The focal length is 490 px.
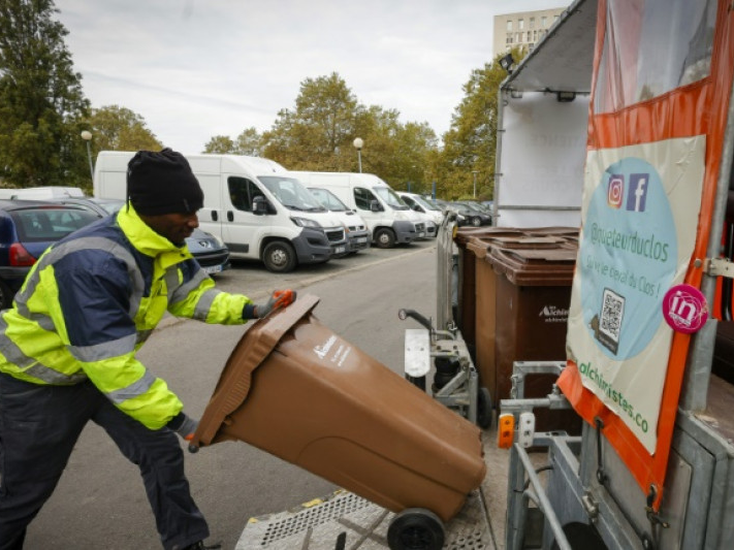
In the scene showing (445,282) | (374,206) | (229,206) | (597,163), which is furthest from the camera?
(374,206)

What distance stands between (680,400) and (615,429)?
1.11 ft

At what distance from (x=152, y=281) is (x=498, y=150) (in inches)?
178

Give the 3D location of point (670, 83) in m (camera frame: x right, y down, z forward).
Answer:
(0.76, -0.48, 1.17)

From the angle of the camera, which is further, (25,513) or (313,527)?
(313,527)

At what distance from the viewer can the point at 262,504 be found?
3.10 metres

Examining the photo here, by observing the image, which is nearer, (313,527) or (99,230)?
(99,230)

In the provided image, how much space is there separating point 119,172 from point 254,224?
3754 millimetres

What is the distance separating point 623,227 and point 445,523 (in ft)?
5.14

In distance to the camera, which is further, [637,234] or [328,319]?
[328,319]

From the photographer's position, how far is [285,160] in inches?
1298

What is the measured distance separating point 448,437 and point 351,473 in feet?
1.45

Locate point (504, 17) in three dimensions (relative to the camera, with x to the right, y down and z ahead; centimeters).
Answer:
(2225, -4162, 7802)

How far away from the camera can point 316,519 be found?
108 inches

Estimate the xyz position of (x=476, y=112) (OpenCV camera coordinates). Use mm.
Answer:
(5086, -7483, 22450)

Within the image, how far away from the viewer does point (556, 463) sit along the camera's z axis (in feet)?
6.57

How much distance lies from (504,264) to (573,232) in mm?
1759

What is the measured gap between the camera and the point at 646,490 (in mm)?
1215

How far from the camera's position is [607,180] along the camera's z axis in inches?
59.4

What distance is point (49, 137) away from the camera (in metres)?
26.0

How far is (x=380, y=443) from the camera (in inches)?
79.4

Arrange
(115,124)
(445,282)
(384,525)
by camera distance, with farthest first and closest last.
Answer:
(115,124) → (445,282) → (384,525)

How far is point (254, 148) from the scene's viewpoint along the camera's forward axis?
50431mm
